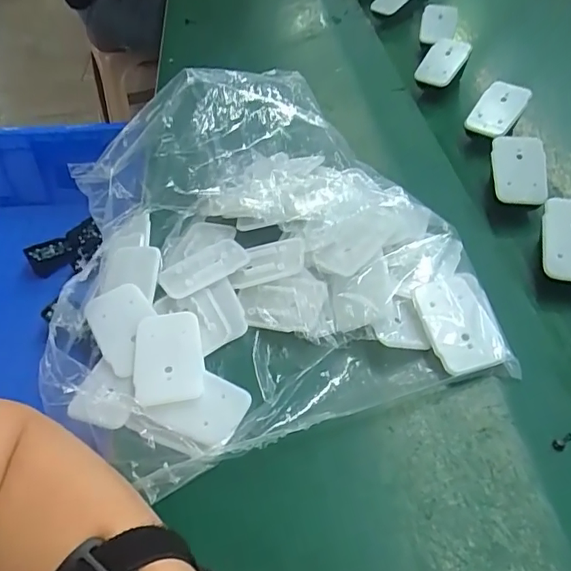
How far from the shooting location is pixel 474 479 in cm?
29.2

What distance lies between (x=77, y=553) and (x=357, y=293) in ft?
0.717

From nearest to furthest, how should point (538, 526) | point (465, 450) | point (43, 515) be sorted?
point (43, 515) < point (538, 526) < point (465, 450)

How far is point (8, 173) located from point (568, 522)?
2.724 ft

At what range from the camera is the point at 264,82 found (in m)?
0.437

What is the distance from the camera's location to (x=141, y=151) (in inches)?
16.90

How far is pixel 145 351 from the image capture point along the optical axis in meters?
0.346

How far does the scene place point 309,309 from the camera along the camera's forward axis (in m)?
0.356

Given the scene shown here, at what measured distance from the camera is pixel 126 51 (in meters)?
1.313

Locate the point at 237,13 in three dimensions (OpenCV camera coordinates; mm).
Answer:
(-76, -427, 807)

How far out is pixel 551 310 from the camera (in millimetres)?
384

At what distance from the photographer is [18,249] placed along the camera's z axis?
735 mm

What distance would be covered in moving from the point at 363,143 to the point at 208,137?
232 mm

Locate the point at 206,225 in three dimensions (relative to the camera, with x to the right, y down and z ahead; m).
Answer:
(-0.068, -0.051, 0.441)

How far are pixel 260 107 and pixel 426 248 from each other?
17.8 centimetres

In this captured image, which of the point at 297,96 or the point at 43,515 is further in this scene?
the point at 297,96

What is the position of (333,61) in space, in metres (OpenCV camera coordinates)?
(0.056, -0.262, 0.601)

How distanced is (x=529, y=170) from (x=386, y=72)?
0.225m

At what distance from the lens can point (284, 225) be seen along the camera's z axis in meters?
0.415

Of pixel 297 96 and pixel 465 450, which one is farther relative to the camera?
pixel 297 96

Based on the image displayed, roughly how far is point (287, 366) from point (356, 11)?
1.875 ft

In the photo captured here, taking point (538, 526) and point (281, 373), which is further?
point (281, 373)

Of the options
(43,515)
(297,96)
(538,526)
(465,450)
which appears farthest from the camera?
(297,96)
